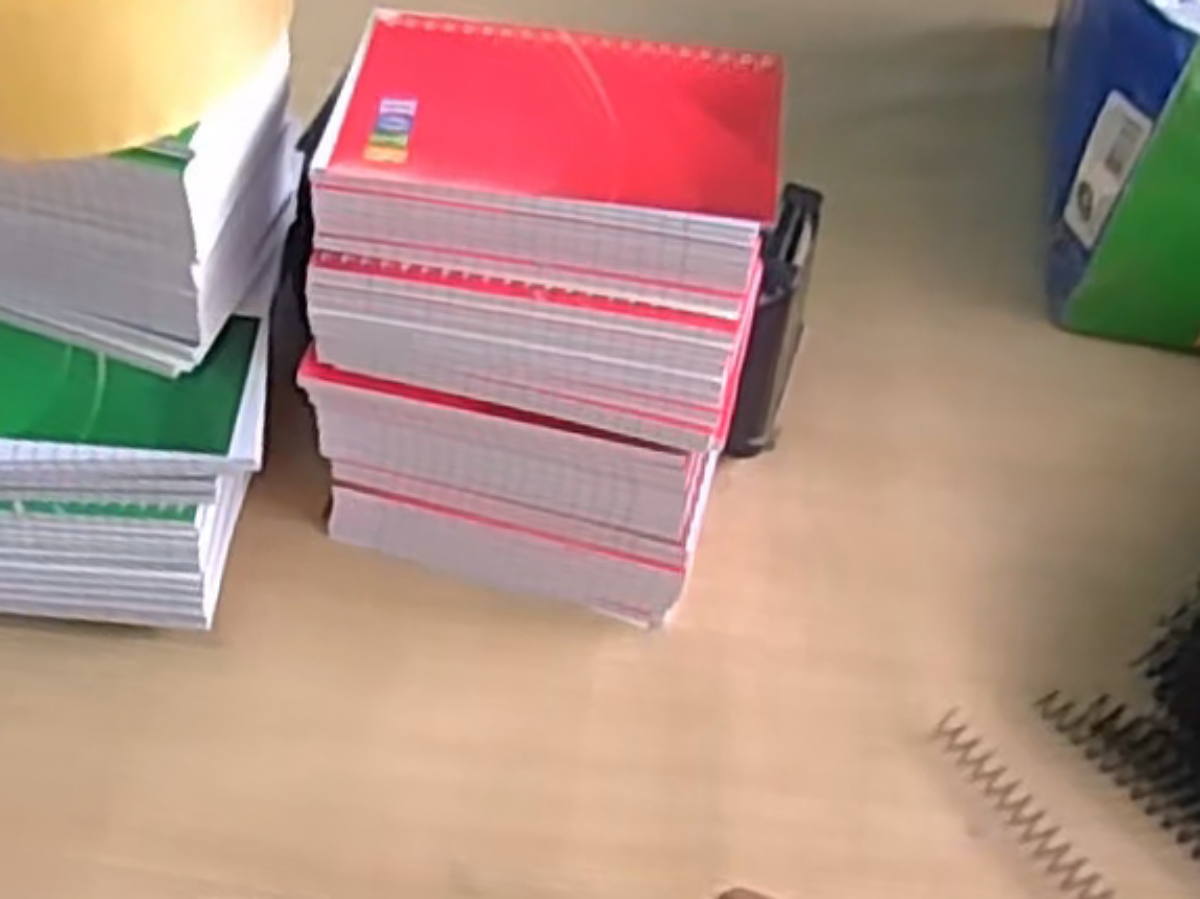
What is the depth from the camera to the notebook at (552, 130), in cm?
42.2
